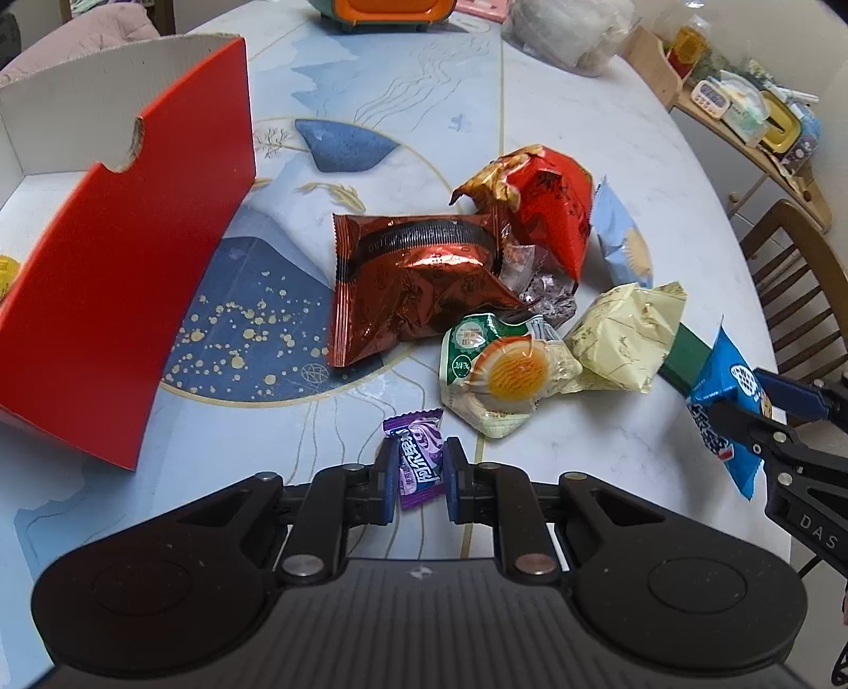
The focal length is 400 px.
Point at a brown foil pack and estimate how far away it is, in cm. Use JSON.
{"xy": [407, 286], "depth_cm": 17.2}
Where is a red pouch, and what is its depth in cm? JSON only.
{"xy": [546, 212], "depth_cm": 20.6}
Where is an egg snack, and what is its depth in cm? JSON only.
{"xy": [503, 371], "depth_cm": 17.1}
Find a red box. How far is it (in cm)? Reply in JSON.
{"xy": [121, 276], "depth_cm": 12.2}
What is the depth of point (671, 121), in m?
0.484
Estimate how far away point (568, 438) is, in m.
0.197
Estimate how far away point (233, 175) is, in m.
0.203
